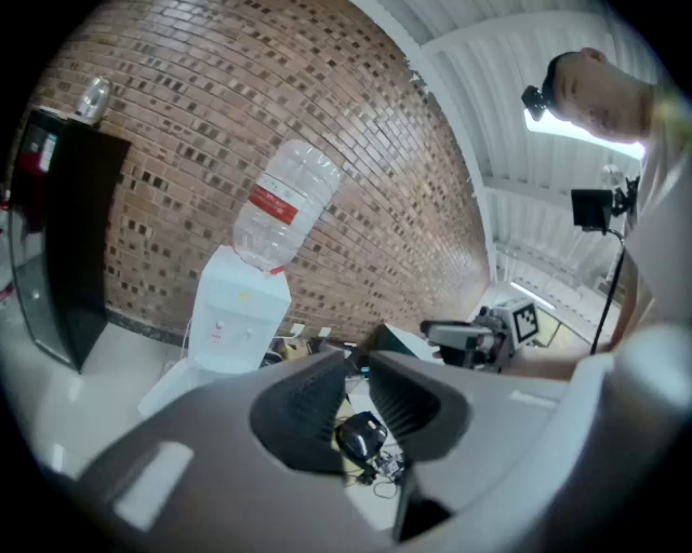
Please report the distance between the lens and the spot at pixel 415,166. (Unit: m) Roughly 1.012 m
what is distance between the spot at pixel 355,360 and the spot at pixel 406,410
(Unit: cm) Roughly 127.6 cm
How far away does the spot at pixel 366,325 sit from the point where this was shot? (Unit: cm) Roughly 156.2 cm
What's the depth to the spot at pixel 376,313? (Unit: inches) Roughly 61.5 in
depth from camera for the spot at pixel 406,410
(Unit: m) Roughly 0.076 m
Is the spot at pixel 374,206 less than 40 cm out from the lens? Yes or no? No
